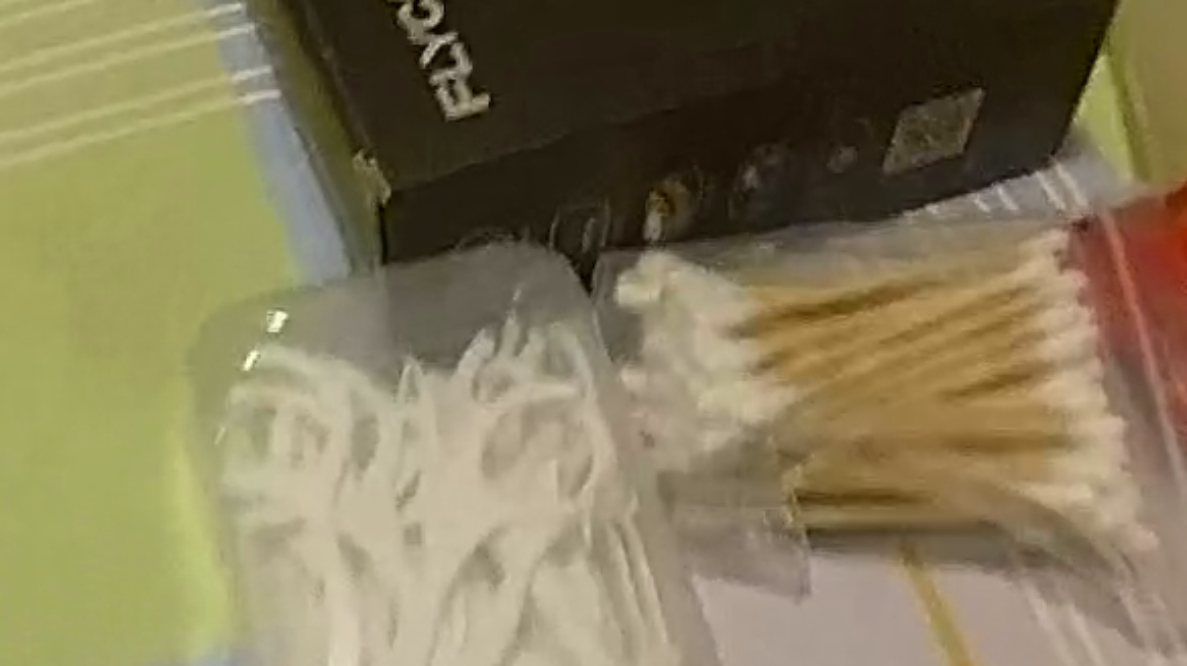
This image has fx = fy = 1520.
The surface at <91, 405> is 0.00m above the tabletop.
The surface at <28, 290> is 0.00m above the tabletop.
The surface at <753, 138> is 0.03m above the tabletop.
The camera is 0.20m above the tabletop.
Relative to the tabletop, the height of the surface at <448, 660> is 0.02m.
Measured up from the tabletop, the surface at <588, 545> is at 0.02m.
